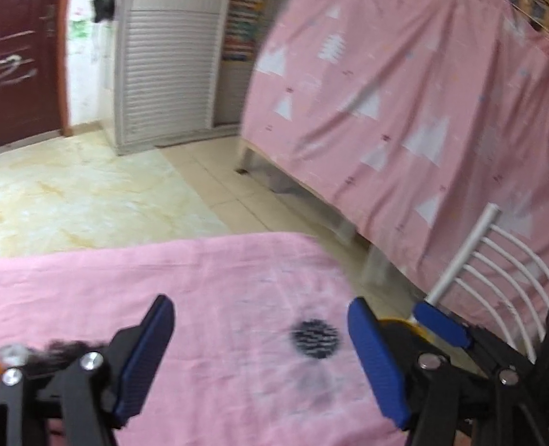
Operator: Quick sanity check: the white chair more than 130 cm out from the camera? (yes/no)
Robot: No
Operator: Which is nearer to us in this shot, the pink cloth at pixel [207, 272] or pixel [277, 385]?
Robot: Pixel [277, 385]
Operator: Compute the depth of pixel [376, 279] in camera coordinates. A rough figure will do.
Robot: 138 cm
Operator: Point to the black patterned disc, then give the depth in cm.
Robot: [315, 338], 30 cm
